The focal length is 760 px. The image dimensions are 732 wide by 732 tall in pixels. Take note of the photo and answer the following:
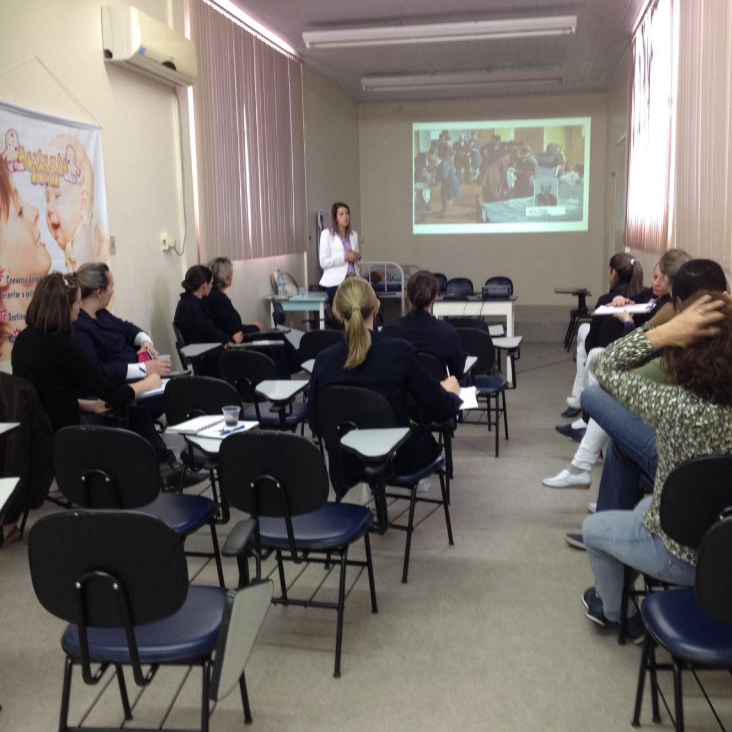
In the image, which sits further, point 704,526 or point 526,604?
point 526,604

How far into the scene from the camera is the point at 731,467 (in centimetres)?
176

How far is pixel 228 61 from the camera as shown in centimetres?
657

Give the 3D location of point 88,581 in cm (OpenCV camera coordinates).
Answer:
(-59, 46, 161)

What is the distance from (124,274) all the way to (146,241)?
397 millimetres

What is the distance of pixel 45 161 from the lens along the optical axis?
423 centimetres

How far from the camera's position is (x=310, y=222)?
911cm

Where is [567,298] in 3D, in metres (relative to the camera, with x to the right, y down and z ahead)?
(2.96, -0.98, 11.18)

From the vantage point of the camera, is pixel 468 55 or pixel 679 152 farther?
pixel 468 55

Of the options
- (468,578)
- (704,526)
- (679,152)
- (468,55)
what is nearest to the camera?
(704,526)

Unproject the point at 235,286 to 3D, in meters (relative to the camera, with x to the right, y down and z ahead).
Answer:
(-1.19, -0.73, 6.99)

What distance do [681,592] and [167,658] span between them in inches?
49.7

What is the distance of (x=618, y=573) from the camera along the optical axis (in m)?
2.35

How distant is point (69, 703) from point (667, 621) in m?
1.65

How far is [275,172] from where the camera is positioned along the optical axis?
25.6 ft

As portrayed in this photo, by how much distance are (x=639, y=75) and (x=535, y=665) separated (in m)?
6.54

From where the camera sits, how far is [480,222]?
11023mm

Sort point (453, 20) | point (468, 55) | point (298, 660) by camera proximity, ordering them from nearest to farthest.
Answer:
point (298, 660)
point (453, 20)
point (468, 55)

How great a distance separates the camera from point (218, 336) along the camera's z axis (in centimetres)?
525

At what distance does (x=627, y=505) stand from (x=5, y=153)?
11.2 ft

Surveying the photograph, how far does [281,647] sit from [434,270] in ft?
30.3

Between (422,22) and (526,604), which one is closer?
(526,604)

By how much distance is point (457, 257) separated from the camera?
36.8 feet
